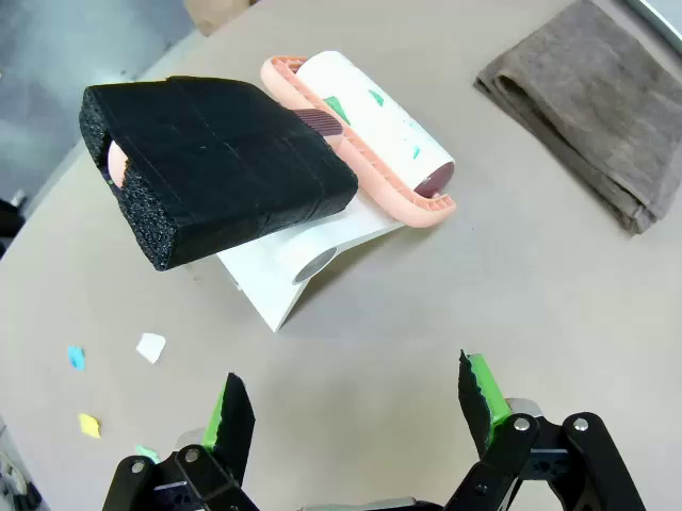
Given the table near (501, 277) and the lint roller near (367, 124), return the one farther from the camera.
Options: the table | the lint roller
the table
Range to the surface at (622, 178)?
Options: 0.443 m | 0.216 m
0.216 m
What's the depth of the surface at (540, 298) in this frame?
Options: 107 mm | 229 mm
229 mm
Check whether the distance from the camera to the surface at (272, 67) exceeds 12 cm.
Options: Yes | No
Yes
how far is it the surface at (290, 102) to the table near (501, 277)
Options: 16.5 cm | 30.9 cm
16.5 cm
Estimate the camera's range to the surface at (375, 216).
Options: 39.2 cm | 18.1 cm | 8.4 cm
18.1 cm
